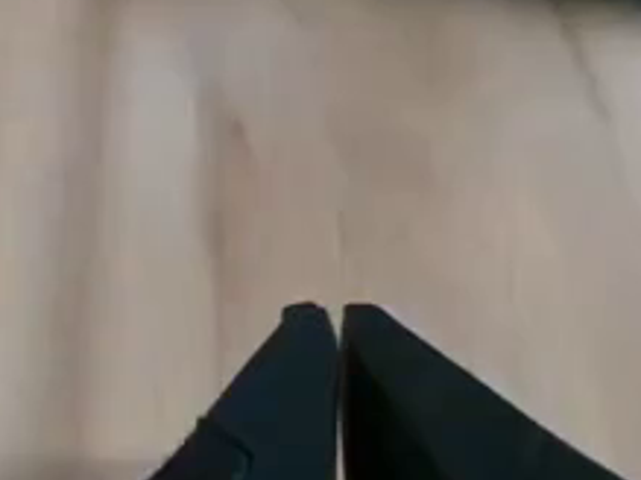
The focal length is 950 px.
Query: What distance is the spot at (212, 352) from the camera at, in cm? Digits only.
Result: 31.6
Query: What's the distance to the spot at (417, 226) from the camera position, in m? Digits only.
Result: 0.379
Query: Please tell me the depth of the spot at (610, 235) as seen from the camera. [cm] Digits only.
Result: 41.2
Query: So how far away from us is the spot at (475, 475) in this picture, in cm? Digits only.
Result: 6.8
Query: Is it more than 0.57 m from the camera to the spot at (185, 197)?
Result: No.
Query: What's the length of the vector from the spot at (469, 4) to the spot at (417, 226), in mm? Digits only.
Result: 162
